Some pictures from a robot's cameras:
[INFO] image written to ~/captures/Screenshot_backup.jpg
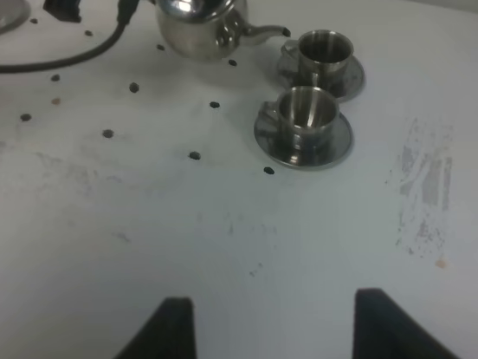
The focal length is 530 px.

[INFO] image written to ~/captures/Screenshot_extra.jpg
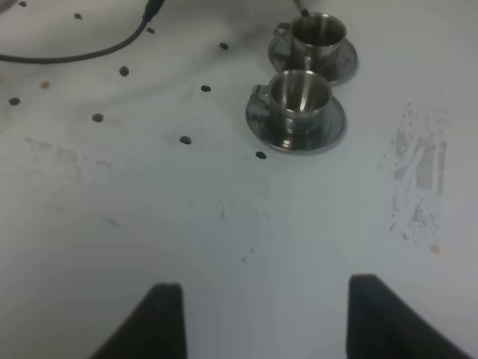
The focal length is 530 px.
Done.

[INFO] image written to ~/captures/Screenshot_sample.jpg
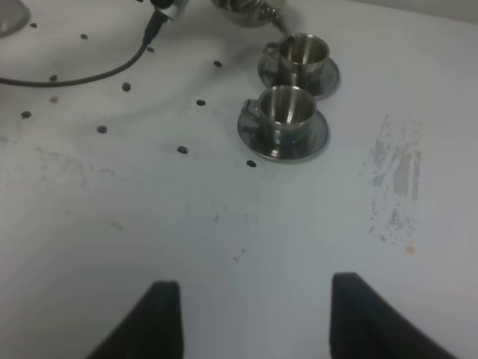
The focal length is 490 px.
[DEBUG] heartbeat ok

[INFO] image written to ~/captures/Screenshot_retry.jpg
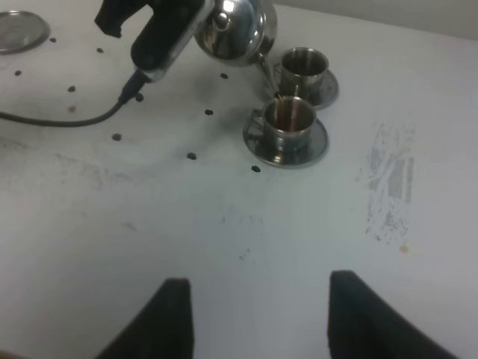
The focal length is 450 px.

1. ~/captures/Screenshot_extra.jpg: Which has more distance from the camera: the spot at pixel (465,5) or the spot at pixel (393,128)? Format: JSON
{"estimate": "spot at pixel (465,5)"}
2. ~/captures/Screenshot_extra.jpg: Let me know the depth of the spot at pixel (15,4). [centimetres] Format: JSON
{"estimate_cm": 62.7}
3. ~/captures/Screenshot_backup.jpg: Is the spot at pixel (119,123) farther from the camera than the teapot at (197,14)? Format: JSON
{"estimate": true}
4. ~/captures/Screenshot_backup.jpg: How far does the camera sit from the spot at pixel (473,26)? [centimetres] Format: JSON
{"estimate_cm": 65.9}
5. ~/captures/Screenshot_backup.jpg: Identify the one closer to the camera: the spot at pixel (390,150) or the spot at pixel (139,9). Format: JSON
{"estimate": "spot at pixel (390,150)"}
